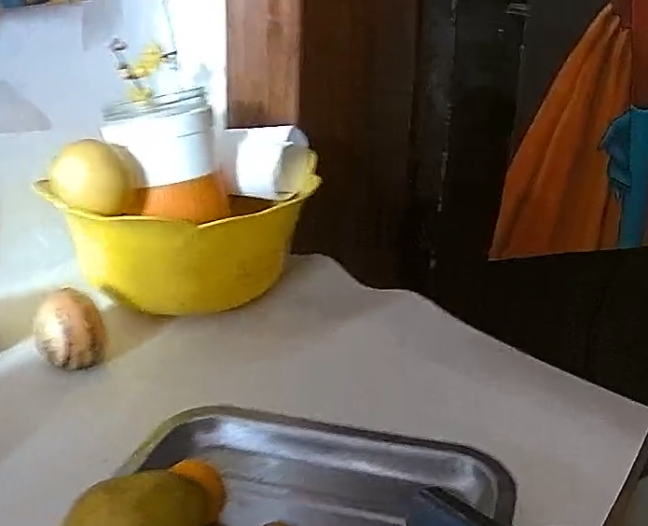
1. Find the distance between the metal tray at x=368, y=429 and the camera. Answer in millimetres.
386 mm.
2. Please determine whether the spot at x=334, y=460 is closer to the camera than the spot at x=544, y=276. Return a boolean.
True
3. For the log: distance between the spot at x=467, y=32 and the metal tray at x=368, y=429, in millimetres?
517 mm.
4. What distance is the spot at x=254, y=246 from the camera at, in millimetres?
490 mm.
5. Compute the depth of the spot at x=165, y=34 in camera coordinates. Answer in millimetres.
567 mm.
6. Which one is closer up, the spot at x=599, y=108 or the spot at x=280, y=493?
The spot at x=280, y=493.
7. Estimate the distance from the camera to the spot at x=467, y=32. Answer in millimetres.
742 mm.
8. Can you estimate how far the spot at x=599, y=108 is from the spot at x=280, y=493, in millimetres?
722 mm.
